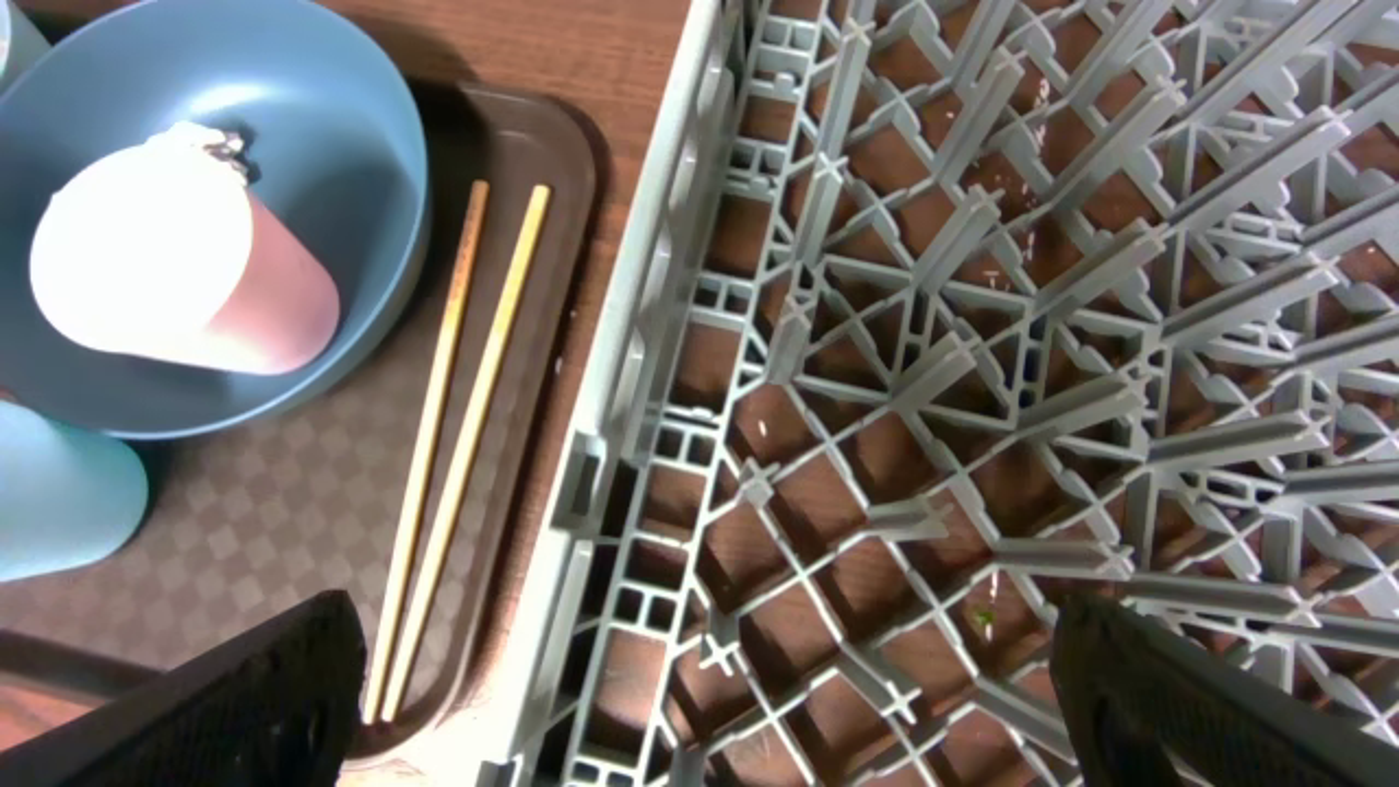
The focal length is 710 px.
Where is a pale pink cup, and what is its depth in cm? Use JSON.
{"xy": [178, 280], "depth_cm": 23.8}
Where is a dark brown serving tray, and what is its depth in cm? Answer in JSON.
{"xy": [278, 490], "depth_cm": 31.1}
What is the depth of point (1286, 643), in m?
0.27
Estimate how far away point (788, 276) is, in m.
0.31
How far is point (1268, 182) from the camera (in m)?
0.26
